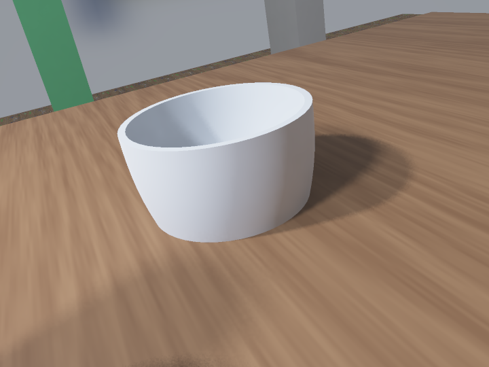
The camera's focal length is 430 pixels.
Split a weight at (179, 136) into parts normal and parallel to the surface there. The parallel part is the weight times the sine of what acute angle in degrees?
85
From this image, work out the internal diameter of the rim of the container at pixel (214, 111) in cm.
10
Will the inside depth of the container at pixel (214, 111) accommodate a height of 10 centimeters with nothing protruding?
No
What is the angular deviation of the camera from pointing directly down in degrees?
63
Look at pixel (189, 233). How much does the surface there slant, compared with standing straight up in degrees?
13
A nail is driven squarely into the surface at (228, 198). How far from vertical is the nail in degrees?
84
